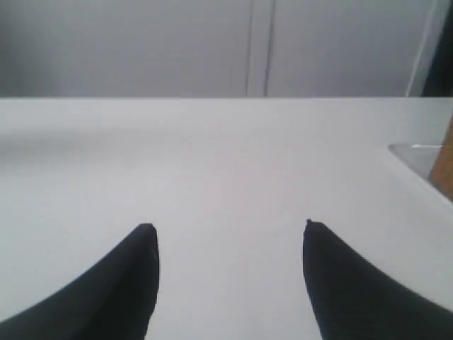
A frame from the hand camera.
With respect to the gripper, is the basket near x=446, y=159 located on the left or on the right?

right

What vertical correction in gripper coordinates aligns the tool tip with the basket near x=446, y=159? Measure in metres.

down 0.078 metres

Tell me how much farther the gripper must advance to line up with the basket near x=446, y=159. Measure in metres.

0.281 metres

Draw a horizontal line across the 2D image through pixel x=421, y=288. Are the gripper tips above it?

yes

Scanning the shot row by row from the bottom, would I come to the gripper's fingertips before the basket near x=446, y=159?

yes

